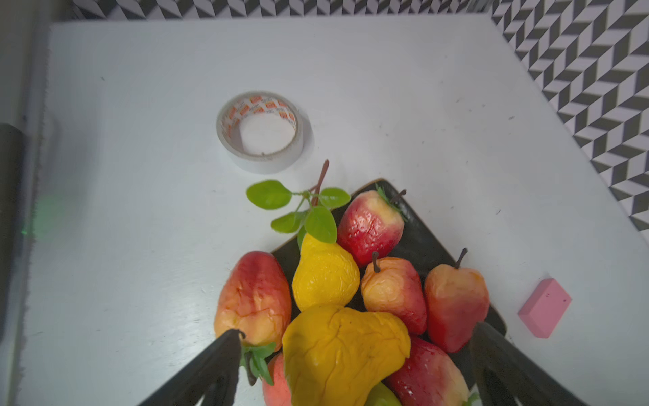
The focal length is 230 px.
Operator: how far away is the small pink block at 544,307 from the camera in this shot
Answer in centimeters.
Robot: About 24.4 centimeters from the camera.
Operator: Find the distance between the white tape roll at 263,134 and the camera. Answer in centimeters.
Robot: 28.0 centimeters, roughly.
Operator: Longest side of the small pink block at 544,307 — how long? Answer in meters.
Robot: Maybe 0.063 meters.
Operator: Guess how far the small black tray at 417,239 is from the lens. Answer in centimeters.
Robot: About 24.7 centimeters.
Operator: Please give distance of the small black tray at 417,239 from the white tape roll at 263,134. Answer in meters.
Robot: Just about 0.217 meters.
